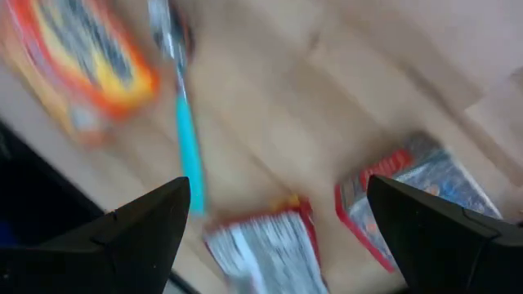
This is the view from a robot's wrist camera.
which way to nudge the arm for the small red packet at pixel [385, 167], left or right
Answer: right
Give the depth of the small red packet at pixel [385, 167] relative to the camera. Report lengths in millimetres. No need to be exact. Number only.
Answer: 186
